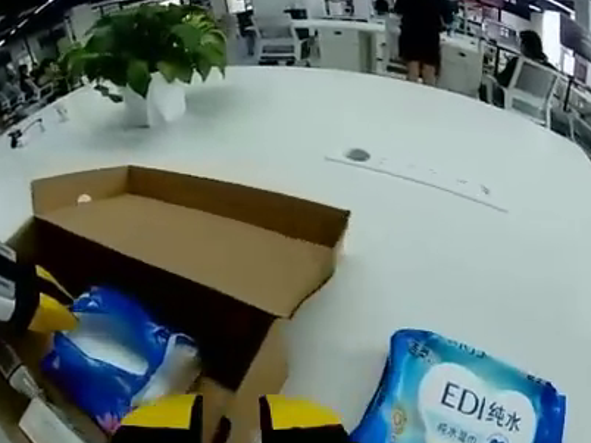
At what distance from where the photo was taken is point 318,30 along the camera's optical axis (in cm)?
267.6

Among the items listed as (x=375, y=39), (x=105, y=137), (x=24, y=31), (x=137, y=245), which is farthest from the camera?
(x=24, y=31)

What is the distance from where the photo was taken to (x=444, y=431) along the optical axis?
148 mm

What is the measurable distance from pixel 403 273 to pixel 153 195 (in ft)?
1.020

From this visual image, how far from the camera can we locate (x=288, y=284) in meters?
0.202

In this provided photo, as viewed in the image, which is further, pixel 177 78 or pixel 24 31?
pixel 24 31

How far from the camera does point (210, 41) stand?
0.562 m

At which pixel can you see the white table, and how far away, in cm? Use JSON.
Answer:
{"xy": [418, 236], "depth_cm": 33.8}

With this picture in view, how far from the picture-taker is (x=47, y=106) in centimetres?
119.8

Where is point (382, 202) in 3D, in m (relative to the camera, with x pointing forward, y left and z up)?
(0.385, -0.112, 0.026)

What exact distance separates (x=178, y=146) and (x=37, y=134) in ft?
2.511

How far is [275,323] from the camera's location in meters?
0.157

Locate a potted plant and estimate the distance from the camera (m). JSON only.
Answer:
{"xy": [146, 50], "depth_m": 0.492}

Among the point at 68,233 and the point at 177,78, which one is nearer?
the point at 68,233

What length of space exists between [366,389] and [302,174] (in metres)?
0.301

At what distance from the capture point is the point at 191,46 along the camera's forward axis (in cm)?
50.9

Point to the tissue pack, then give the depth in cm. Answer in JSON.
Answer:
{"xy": [115, 353], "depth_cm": 18.0}

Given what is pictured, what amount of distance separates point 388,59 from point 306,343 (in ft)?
10.060

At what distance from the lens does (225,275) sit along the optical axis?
0.196 meters

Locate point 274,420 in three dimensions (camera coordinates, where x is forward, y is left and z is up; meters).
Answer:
(0.082, 0.004, -0.061)
